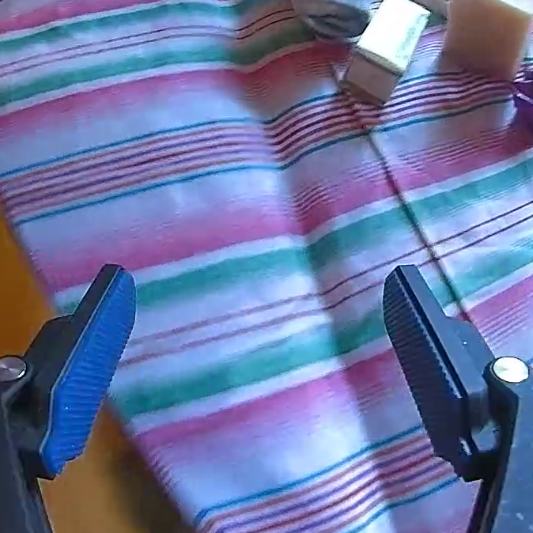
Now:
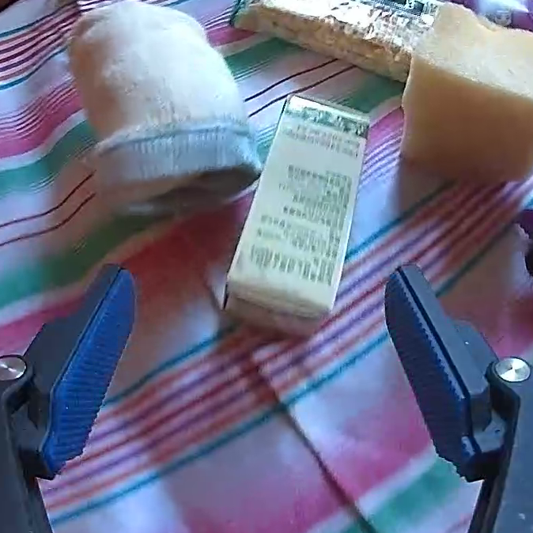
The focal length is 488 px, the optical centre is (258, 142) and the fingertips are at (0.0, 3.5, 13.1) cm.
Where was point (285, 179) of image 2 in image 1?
[383, 24]
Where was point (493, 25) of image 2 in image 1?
out of view
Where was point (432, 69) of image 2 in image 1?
out of view
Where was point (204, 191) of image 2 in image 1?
[339, 27]
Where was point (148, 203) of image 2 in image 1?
[313, 19]
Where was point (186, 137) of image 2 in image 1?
out of view
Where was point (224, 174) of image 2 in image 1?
[354, 16]
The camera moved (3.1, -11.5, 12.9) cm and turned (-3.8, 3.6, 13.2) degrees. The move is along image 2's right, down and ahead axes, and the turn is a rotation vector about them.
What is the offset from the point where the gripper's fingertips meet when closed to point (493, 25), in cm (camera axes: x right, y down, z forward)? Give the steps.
In image 1: out of view, so can't triangulate
Depth ≈ 14.7 cm
Right of the camera ≈ 7.9 cm
Down from the camera ≈ -3.9 cm
Offset = (right, down, depth) − fingertips = (7.9, -3.9, 14.7) − (0.0, 3.5, 13.1) = (7.9, -7.4, 1.6) cm
Between the fingers? no
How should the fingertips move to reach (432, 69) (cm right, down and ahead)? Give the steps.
In image 1: out of view, so can't triangulate
Depth ≈ 13.7 cm
Right of the camera ≈ 5.2 cm
Down from the camera ≈ -2.1 cm
Offset = (right, down, depth) − fingertips = (5.2, -2.1, 13.7) − (0.0, 3.5, 13.1) = (5.2, -5.6, 0.6) cm
Between the fingers? no
